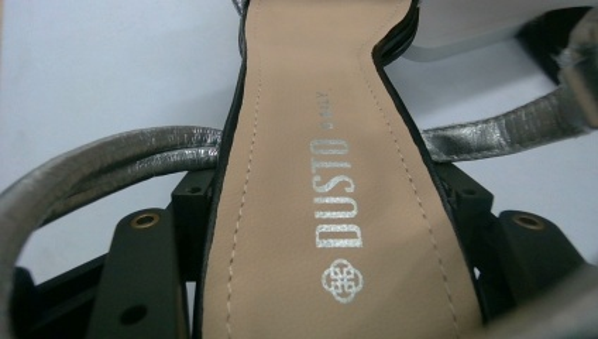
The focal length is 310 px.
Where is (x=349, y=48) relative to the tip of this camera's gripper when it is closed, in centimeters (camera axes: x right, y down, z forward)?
(0.9, -4.9, 0.6)

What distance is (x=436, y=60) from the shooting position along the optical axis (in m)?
0.224

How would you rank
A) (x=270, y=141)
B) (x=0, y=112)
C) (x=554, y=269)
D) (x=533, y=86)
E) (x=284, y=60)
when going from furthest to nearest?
1. (x=533, y=86)
2. (x=0, y=112)
3. (x=284, y=60)
4. (x=270, y=141)
5. (x=554, y=269)

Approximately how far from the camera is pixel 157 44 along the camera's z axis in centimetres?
22.2

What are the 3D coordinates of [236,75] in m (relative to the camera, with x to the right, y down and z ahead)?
(-0.043, -0.064, 0.208)

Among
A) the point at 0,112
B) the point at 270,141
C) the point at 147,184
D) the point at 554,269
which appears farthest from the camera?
the point at 0,112

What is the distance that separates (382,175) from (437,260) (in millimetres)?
24

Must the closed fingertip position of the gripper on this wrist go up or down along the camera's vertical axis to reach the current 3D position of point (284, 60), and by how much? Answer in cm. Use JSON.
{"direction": "up", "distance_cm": 4.2}

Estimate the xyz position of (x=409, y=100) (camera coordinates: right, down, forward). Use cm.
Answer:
(7.3, -4.6, 20.3)

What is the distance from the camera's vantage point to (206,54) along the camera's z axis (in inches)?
8.59

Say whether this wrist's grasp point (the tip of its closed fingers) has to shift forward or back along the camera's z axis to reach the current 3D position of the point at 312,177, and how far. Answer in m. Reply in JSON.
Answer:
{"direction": "back", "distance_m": 0.034}

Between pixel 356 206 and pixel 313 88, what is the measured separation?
0.150ft

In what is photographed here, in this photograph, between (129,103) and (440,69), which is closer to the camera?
(129,103)

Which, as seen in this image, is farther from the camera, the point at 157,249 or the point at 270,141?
the point at 270,141

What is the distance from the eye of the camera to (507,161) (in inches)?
7.11

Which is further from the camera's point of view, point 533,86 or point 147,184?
point 533,86

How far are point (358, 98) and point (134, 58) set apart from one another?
7.33 inches

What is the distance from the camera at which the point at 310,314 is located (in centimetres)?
5.7

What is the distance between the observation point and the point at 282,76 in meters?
0.103

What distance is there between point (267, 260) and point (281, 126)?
0.040 metres

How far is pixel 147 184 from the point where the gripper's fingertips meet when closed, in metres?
0.105

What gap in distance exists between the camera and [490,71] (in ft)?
0.726

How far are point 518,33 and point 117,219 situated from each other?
310 mm

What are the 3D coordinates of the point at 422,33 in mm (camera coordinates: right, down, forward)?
(91, -101, 225)

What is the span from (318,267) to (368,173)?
0.093 ft

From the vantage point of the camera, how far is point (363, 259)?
0.209 ft

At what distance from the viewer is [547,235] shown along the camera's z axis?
0.064 metres
